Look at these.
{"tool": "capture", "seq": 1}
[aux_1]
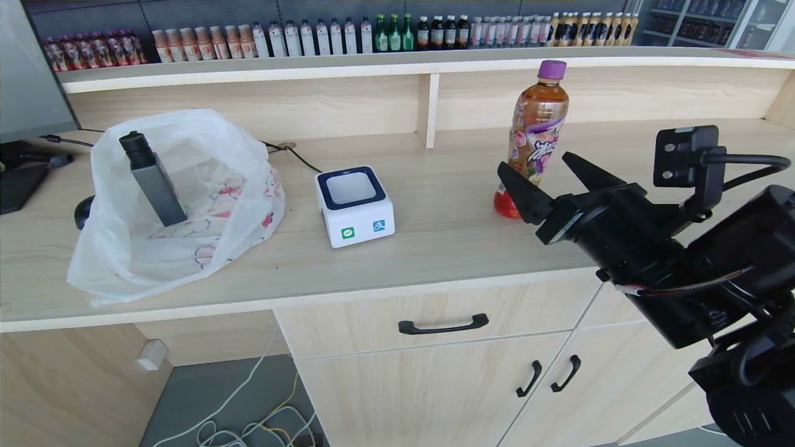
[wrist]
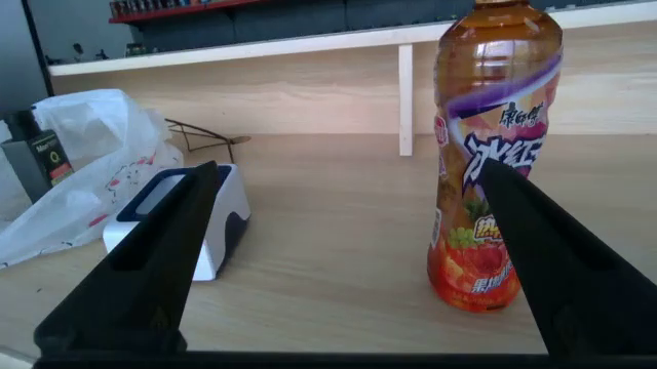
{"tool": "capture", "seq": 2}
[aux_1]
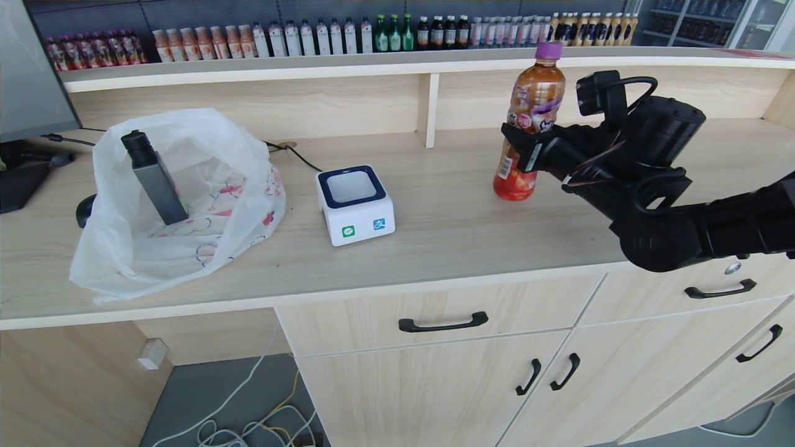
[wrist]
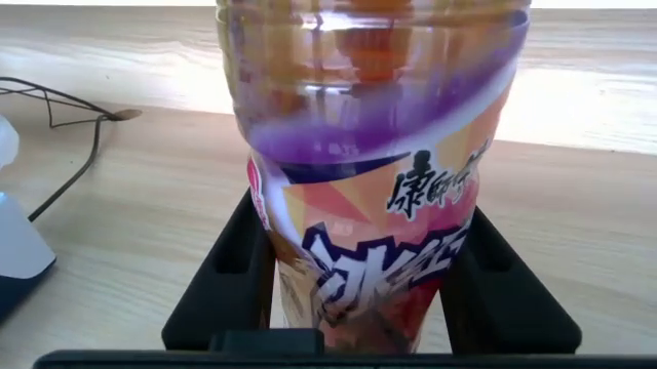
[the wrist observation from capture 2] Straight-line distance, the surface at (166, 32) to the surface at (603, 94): 57 cm.
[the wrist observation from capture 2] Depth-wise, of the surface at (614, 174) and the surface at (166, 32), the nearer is the surface at (614, 174).
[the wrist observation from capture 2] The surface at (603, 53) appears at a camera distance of 34 cm.
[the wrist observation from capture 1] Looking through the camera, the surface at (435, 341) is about 23 cm away.
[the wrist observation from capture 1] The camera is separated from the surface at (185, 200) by 10 cm.
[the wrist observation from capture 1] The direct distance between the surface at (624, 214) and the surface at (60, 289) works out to 56 cm.
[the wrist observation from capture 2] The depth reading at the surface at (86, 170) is 41 cm.
